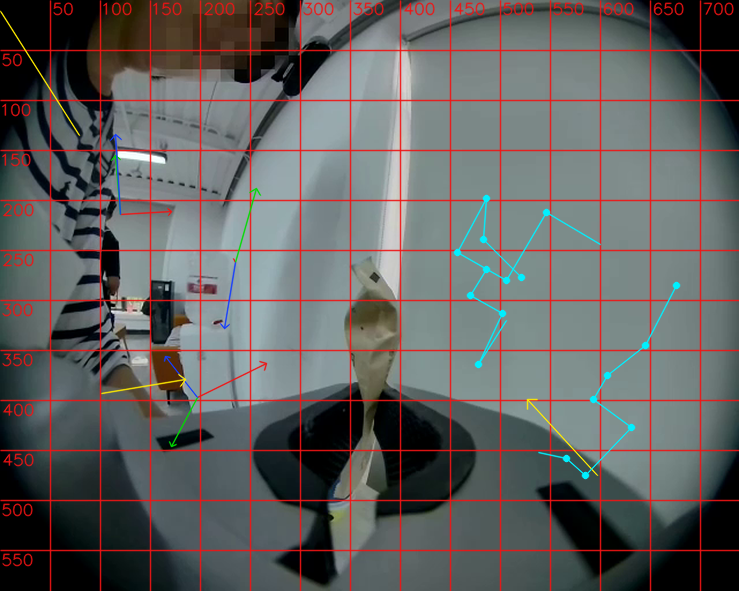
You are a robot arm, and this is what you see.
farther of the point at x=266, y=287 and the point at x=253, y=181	The point at x=253, y=181
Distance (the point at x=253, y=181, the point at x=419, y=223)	129.6 cm
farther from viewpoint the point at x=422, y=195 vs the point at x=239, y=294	The point at x=239, y=294
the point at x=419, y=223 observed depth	35.5 cm
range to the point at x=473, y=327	27.6 cm
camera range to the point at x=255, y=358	55.2 cm
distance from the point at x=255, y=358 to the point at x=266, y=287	27.7 cm
